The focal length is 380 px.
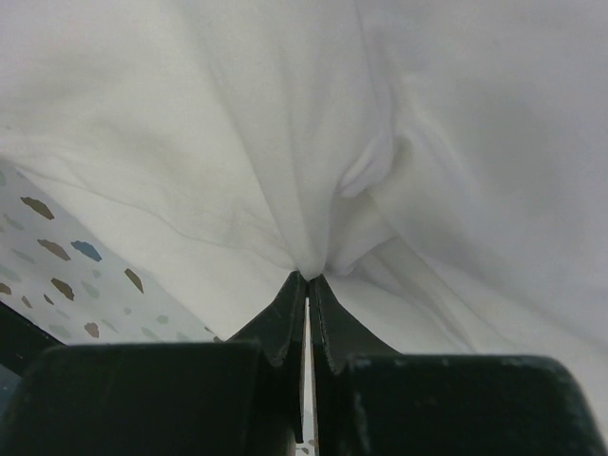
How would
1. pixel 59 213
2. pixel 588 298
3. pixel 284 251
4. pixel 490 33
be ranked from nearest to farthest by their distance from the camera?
1. pixel 490 33
2. pixel 588 298
3. pixel 284 251
4. pixel 59 213

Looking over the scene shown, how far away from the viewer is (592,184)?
0.329 ft

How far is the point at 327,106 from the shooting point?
0.10m

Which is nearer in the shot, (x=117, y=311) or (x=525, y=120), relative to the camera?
(x=525, y=120)

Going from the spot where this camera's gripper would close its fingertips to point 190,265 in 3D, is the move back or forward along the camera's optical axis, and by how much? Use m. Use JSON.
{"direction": "forward", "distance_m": 0.030}

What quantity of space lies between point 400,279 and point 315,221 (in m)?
0.04

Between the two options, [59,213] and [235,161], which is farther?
[59,213]

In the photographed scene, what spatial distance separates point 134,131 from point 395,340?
137 mm

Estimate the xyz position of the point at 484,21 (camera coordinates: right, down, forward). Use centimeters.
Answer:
(4.1, -5.0, 8.7)

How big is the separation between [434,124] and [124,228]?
14.2cm

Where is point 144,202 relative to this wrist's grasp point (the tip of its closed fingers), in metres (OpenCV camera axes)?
(-0.069, -0.031, 0.008)

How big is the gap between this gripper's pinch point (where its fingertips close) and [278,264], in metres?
0.02

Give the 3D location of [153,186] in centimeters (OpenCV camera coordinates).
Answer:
(-6.4, -1.9, 15.0)

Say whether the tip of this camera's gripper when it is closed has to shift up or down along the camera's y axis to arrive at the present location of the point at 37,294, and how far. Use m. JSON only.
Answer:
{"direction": "down", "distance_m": 0.024}

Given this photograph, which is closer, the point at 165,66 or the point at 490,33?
the point at 490,33

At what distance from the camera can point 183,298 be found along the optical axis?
19.3 centimetres

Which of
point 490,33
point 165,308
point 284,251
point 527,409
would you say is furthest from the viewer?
point 165,308

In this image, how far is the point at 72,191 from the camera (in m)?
0.17

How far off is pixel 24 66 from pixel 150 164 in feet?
0.18

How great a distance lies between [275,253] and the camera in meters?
0.15

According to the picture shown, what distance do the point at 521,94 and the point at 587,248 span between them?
5.1 centimetres

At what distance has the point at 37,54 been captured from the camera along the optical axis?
0.13m

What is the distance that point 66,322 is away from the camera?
0.27 metres

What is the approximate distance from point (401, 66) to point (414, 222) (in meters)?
0.05

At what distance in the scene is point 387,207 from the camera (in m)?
0.12

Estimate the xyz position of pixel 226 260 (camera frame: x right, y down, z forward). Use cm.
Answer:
(-3.9, 1.2, 17.0)

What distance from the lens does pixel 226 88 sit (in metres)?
0.12
